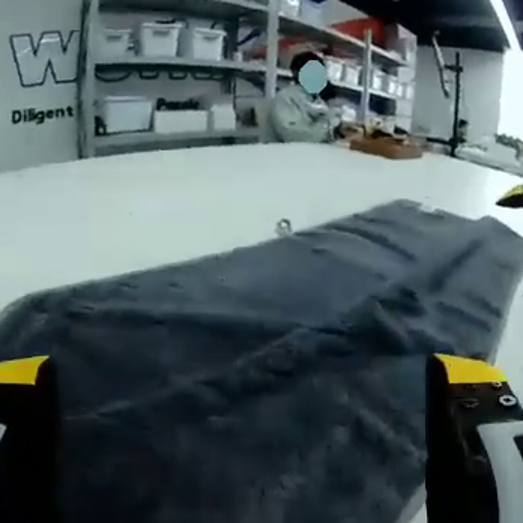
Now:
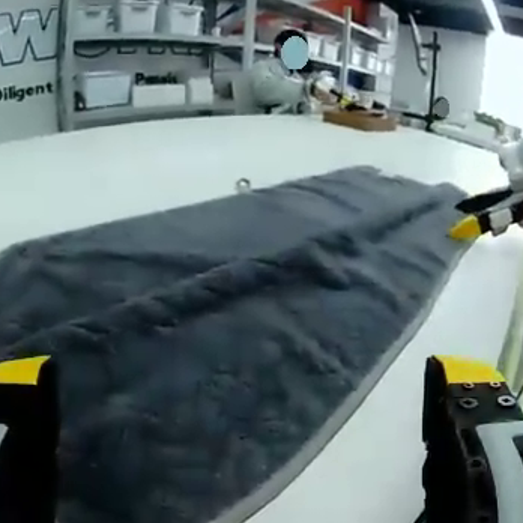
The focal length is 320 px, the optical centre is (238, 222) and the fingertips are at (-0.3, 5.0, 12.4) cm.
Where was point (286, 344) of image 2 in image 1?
[355, 428]
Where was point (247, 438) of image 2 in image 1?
out of view
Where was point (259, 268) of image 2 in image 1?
[321, 339]
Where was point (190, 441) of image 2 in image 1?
out of view
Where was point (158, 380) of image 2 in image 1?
[215, 485]
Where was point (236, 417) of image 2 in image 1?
[306, 519]
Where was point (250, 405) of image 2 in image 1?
[319, 502]
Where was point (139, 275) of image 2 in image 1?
[179, 344]
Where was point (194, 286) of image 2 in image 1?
[251, 366]
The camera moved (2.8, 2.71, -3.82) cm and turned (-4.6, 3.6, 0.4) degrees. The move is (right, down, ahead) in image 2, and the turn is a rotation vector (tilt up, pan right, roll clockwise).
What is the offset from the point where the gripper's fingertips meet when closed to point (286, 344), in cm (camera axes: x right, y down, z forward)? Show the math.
Match in image 1: (355, 428)
Lens distortion: too large to triangulate
Depth ≈ 19.8 cm
Right of the camera ≈ 3.1 cm
Down from the camera ≈ 8.0 cm
Offset = (right, down, depth) - fingertips = (3.1, 8.0, 19.8) - (-0.3, 5.0, 12.4) = (3.4, 3.0, 7.4) cm
Would closing now pinch that exact spot? no
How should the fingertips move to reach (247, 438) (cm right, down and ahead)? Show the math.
Match in image 1: out of view, so can't triangulate
Depth ≈ 13.6 cm
Right of the camera ≈ 0.4 cm
Down from the camera ≈ 11.0 cm
Offset = (right, down, depth) - fingertips = (0.4, 11.0, 13.6) - (-0.3, 5.0, 12.4) = (0.7, 6.0, 1.2) cm
Would closing now pinch that exact spot? no
